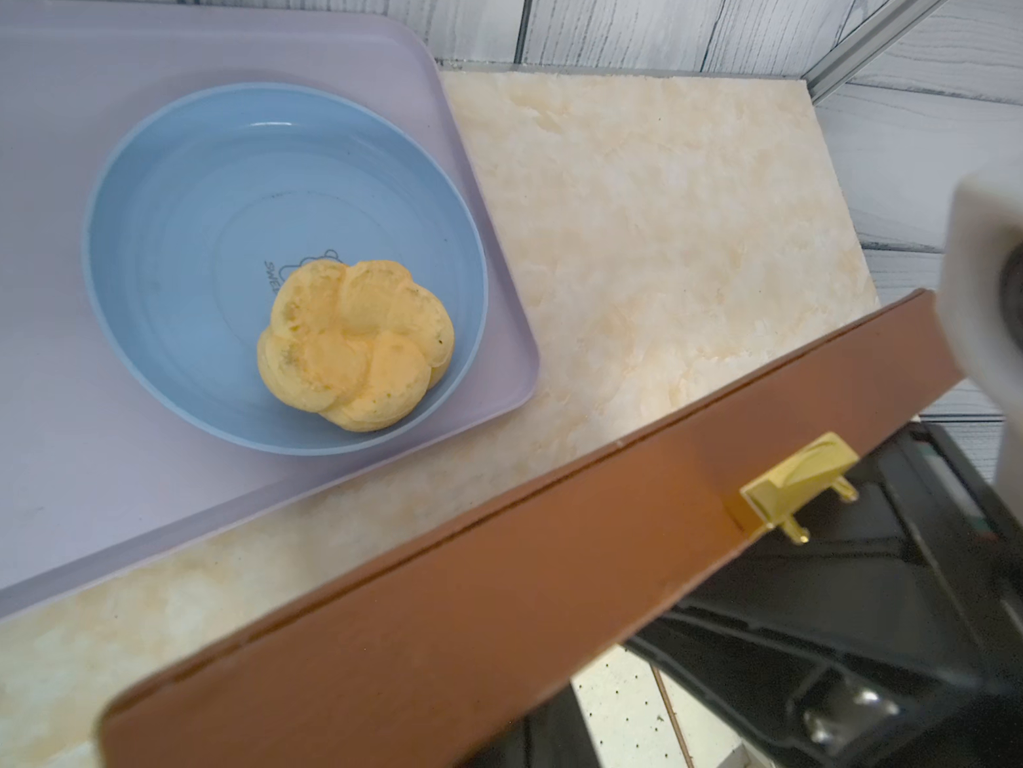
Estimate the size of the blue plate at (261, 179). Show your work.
Real size ≈ 19.1 cm
Edge pixels: (210, 431), (362, 108)
Size in the image = √((362 - 210)² + (431 - 108)²) = 357 px
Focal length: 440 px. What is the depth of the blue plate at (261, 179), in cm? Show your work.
Distance = focal length · real size / size in the image = 440 · 19.1 / 357 = 23.5 cm
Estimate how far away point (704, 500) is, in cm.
8.5
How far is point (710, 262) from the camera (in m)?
0.411
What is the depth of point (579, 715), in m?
0.069
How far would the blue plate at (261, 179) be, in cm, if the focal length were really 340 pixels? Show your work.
Distance = focal length · real size / size in the image = 340 · 19.1 / 357 = 18.2 cm
